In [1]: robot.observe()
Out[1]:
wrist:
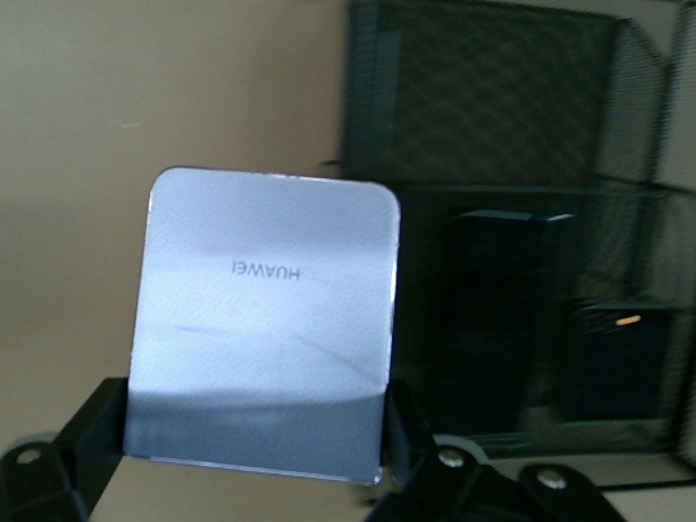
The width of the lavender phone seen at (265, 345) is 74 mm.
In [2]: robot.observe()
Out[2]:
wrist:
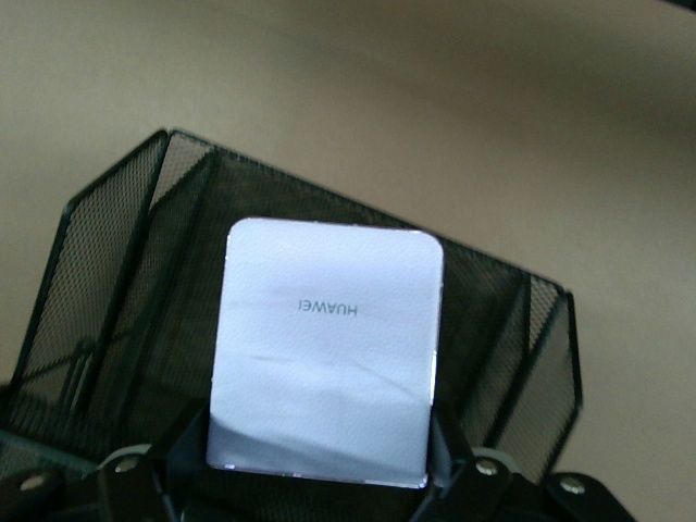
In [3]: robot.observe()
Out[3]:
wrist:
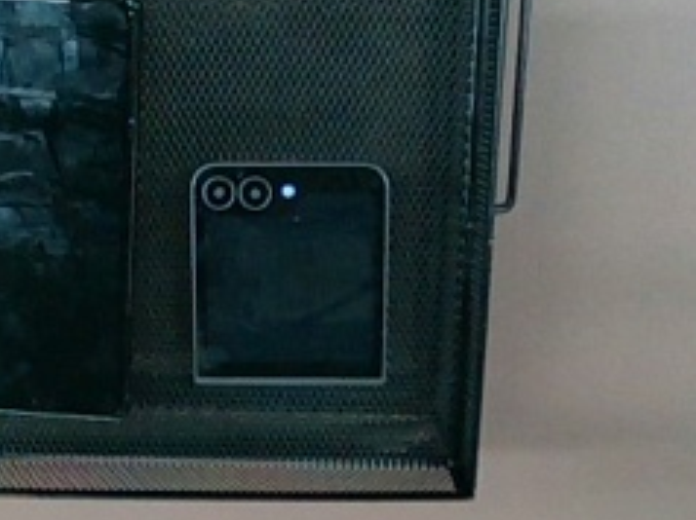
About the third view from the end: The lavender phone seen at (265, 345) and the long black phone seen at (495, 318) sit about 216 mm from each other.
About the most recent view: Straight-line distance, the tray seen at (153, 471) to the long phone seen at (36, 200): 112 mm.
